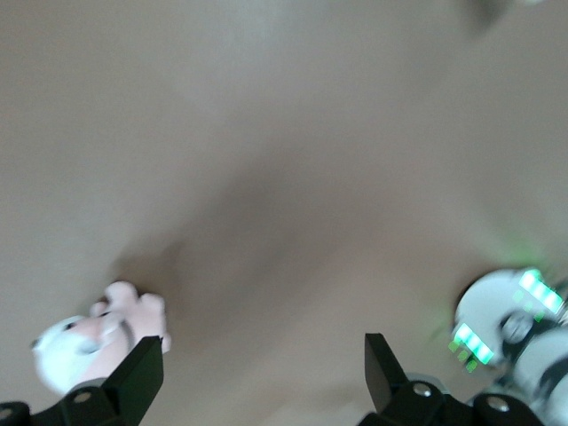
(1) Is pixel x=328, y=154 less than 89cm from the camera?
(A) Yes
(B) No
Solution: A
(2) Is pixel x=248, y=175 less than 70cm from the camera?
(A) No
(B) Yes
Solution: B
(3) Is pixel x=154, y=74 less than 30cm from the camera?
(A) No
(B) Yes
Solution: A
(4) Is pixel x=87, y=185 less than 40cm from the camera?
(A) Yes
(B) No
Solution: B
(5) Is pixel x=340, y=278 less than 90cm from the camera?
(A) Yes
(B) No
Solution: A
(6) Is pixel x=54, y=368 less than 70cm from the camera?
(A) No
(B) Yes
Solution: B
